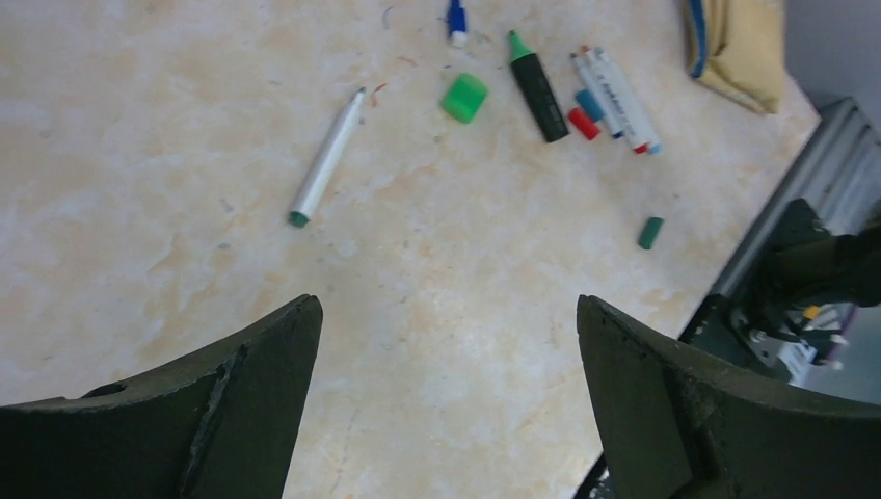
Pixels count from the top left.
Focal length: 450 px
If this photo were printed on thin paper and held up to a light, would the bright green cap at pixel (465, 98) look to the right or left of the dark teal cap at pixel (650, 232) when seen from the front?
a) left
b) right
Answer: a) left
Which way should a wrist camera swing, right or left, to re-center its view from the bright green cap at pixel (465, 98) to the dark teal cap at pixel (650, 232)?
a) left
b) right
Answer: b) right
